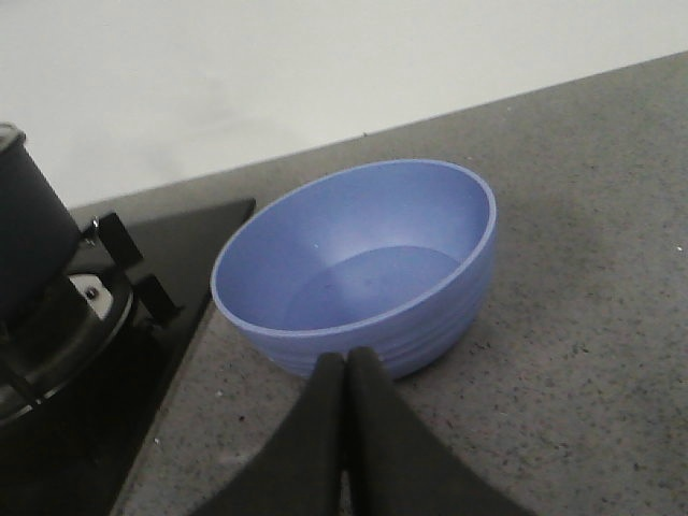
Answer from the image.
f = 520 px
[request] How far off is point 219,83 from whoever took this picture, in centimetres? Reply in plain English.
[reply] 55.3 centimetres, roughly.
[request] Work out how far point 488,449 is from the camera's viewpoint. Answer in centimetres. Reply in plain English.
[reply] Depth: 22.9 centimetres.
[request] I want to know how far point 339,48 is from point 61,23. Answer in centimetres. Reply in plain English.
[reply] Approximately 27.8 centimetres.
[request] Pick the nearer of point 656,175 and point 339,48. Reply in plain English.
[reply] Point 656,175 is the nearer one.
